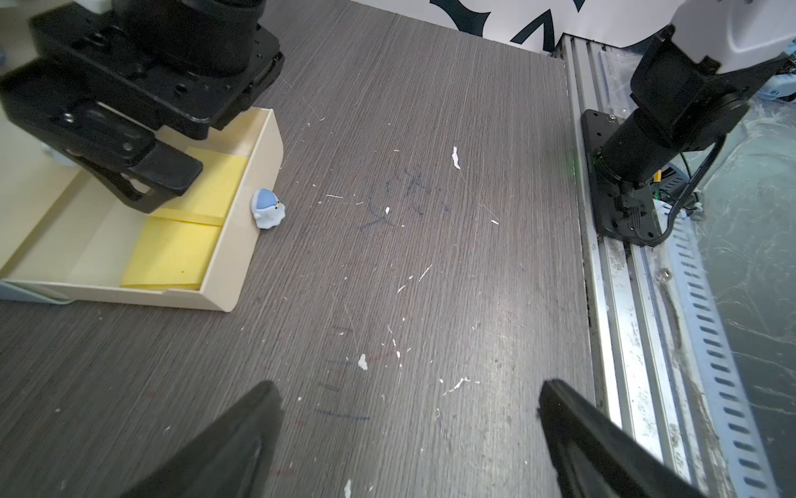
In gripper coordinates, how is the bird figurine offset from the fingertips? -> Left by 4.5 in, then up by 0.1 in, then forward by 6.3 in.
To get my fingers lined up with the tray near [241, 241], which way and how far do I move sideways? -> Left by 5.1 in.
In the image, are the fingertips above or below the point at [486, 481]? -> Above.
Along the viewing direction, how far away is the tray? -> 8.8 in.
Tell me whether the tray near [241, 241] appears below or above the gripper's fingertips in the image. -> Above.
